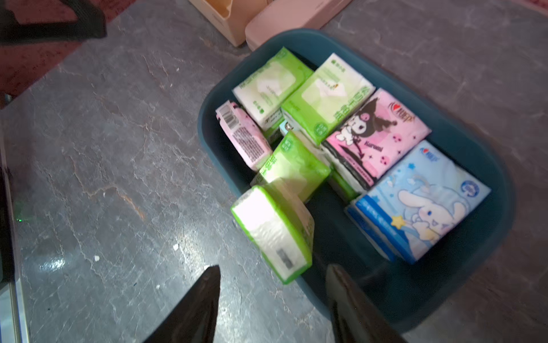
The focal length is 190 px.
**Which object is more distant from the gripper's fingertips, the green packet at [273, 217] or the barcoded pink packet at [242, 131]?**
The barcoded pink packet.

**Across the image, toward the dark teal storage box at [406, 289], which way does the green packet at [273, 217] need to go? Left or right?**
Right.

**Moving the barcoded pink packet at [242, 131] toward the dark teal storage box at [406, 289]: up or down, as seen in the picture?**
Down.

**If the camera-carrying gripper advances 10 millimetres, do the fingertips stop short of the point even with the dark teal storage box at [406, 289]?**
Yes.

